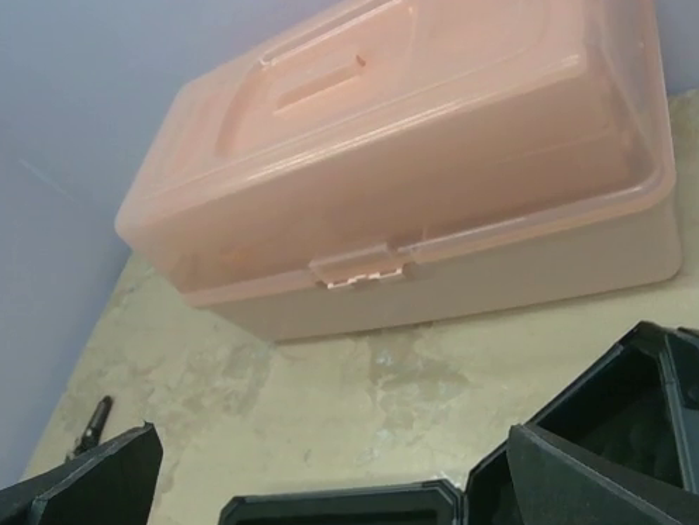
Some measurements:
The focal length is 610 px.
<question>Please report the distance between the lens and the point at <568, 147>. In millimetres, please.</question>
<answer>343</answer>
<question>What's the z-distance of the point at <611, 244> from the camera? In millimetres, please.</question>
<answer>397</answer>
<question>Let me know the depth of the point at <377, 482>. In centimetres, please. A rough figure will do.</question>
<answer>48</answer>
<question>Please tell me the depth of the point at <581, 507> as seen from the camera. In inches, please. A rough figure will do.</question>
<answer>4</answer>
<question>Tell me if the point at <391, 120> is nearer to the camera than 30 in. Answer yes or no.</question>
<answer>Yes</answer>
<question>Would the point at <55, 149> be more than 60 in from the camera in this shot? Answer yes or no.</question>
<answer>No</answer>
